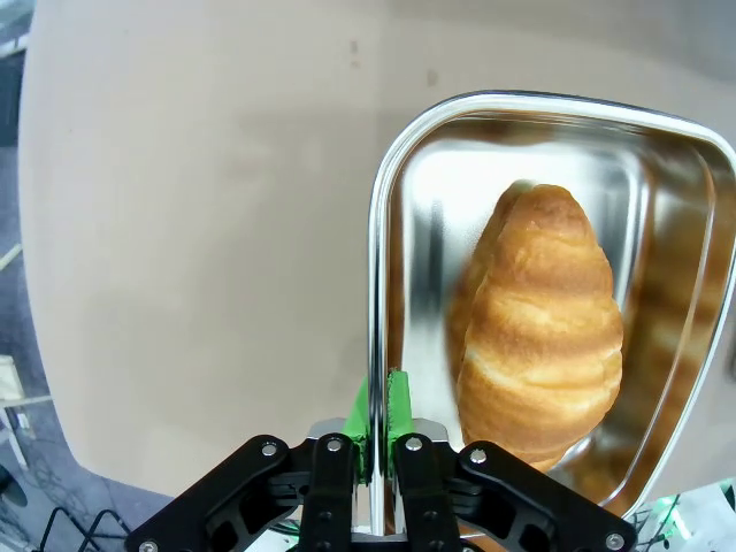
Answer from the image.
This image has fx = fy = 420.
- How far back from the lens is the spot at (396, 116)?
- Somewhere near 272 mm.
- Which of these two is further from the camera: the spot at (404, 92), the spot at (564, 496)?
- Looks like the spot at (404, 92).
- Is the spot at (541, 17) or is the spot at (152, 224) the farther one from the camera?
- Looks like the spot at (152, 224).
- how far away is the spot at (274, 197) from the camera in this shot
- 289 mm.
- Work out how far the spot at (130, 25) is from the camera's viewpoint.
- Maybe 251 mm.
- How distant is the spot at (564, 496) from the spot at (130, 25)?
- Estimated: 390 mm.
